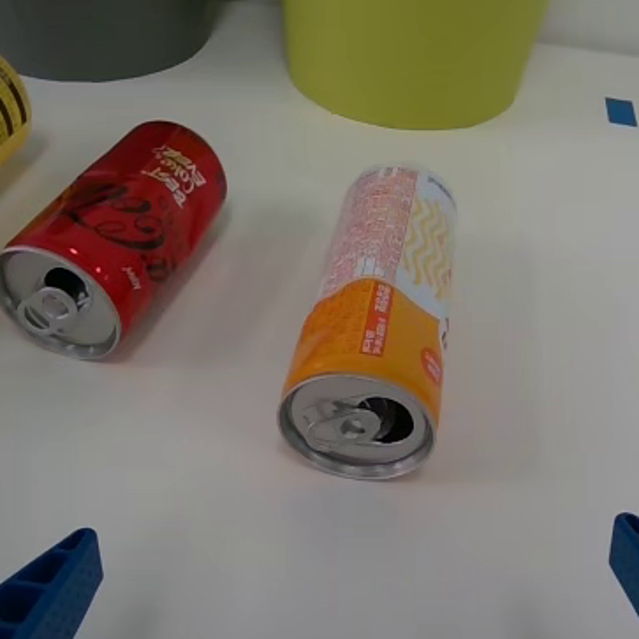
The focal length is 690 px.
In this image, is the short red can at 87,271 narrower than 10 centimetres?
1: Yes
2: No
1: Yes
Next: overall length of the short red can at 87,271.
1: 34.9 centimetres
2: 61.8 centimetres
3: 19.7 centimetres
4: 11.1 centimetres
4: 11.1 centimetres
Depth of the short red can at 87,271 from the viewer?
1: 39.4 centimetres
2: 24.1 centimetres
2: 24.1 centimetres
